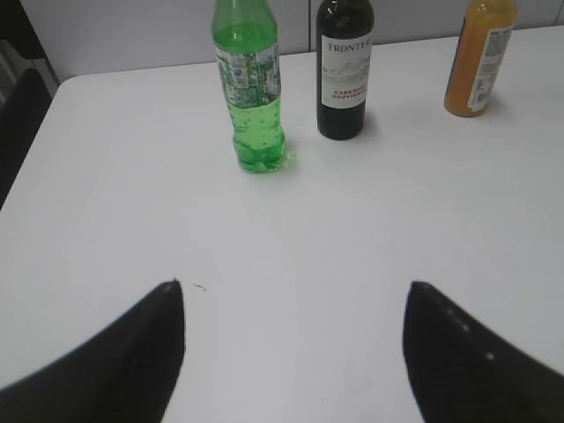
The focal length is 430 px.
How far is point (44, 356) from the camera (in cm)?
36.6
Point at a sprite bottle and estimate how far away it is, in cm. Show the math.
Pixel: (251, 98)
Endpoints: (222, 87), (280, 83)
Apparent size = √((280 − 222)² + (87 − 83)²) = 58 px
True size ≈ 5.8 cm
Distance = focal length × true size ÷ apparent size = 430 × 5.8 ÷ 58 = 43.0 cm
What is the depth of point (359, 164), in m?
0.51
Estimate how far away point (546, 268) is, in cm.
40.5
